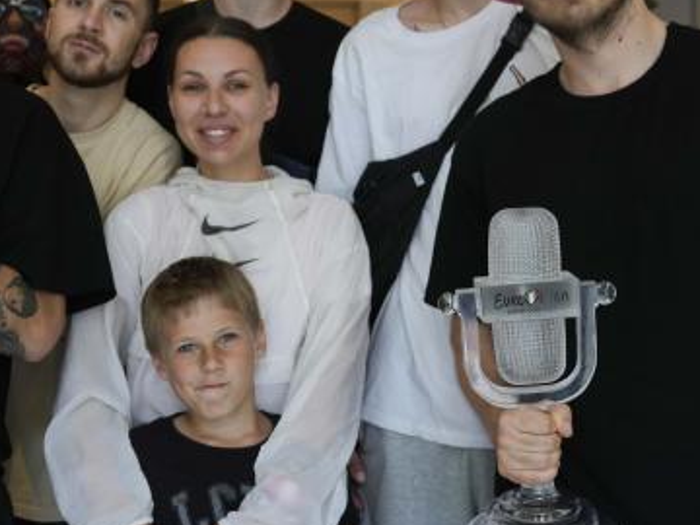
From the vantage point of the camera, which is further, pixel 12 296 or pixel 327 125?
pixel 327 125

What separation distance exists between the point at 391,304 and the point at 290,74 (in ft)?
2.66

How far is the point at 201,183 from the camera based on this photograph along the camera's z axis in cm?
226

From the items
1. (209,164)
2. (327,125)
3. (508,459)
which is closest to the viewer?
(508,459)

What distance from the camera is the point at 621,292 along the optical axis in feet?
5.57

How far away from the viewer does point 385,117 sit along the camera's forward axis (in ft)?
7.81

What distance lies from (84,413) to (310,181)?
78cm

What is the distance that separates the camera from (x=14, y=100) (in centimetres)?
199

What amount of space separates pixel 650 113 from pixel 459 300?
0.39m

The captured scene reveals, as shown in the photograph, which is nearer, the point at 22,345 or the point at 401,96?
the point at 22,345

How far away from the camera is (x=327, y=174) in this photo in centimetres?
247

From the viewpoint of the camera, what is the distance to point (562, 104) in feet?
5.90

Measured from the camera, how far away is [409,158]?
2.30 m

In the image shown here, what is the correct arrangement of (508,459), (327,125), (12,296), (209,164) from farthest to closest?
(327,125), (209,164), (12,296), (508,459)

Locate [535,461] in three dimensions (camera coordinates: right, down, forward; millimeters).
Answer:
(225, 242, 1527)

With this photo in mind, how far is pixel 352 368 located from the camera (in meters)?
2.13

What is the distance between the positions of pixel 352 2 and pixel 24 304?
13.7m

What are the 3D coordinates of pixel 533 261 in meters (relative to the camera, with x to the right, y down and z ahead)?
(0.22, 0.00, 1.47)

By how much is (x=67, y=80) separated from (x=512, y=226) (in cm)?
135

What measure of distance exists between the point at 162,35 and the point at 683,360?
1721 mm

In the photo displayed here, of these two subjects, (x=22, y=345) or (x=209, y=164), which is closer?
(x=22, y=345)

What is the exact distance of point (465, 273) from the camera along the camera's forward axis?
192 cm

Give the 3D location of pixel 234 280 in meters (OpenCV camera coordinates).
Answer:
(-0.19, 0.03, 2.06)
